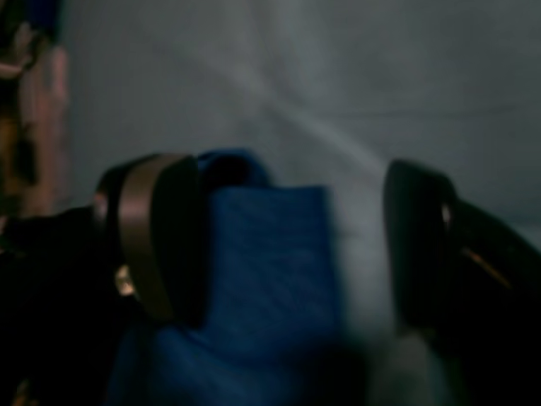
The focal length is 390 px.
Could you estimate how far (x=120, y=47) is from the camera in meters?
0.33

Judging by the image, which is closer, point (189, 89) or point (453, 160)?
point (453, 160)

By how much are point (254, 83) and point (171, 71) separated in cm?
9.3

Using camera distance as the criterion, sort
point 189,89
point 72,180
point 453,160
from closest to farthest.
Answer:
point 453,160
point 189,89
point 72,180

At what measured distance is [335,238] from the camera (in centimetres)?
13.7

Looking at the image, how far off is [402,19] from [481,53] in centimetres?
2.9

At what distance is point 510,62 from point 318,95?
0.218 ft

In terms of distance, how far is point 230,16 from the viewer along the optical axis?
193 millimetres

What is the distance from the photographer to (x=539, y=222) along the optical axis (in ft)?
0.29

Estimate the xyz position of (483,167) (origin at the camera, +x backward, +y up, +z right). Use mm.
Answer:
(-97, 9, 55)

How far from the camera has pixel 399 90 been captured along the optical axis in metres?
0.12

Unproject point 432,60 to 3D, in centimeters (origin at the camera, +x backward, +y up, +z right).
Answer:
(-10.9, 4.1, 4.6)

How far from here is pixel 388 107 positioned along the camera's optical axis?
12.0 cm

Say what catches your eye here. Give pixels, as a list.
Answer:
- t-shirt (260, 282)

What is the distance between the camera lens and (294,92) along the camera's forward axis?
0.15 m

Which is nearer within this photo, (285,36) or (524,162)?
(524,162)

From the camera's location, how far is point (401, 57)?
0.12 meters

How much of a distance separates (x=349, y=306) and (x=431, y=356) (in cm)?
3.1
